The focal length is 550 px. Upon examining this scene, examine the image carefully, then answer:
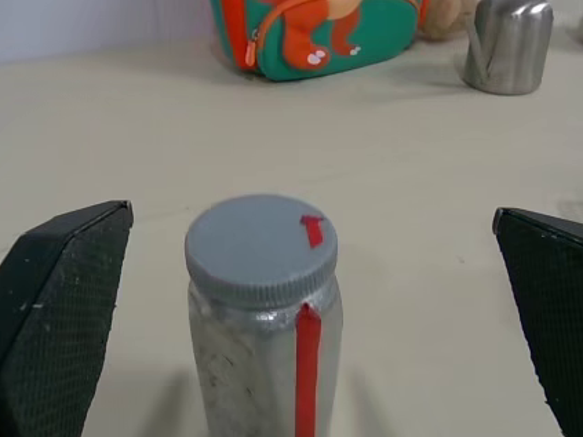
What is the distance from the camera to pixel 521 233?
95 mm

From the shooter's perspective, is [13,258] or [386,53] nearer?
[13,258]

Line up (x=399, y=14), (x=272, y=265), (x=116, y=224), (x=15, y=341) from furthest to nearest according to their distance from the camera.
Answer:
(x=399, y=14), (x=272, y=265), (x=116, y=224), (x=15, y=341)

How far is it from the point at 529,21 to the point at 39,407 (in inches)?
21.27

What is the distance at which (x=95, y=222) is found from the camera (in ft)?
0.279

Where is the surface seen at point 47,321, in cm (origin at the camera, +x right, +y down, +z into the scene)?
(-3.0, 1.3, 6.6)

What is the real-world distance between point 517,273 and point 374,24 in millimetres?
532

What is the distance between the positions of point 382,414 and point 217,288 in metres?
0.122

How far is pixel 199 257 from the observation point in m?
0.159

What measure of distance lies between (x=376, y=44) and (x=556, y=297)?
0.550 meters

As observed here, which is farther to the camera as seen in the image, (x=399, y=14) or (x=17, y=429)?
(x=399, y=14)

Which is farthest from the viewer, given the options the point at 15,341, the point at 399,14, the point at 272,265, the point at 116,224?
the point at 399,14

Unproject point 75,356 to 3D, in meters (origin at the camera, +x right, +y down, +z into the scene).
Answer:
(-0.030, 0.019, 0.075)

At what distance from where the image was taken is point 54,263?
0.228ft

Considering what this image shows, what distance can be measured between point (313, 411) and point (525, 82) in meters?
0.450

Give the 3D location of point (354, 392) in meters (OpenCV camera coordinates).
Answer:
(0.028, 0.077, 0.248)

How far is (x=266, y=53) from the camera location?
1.812 feet

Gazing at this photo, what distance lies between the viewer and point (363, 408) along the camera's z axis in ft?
0.791

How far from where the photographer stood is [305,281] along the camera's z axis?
0.153 metres

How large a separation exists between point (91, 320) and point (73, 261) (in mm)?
12

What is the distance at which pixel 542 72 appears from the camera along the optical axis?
54.3 centimetres

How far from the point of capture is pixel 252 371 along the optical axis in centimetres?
16.7
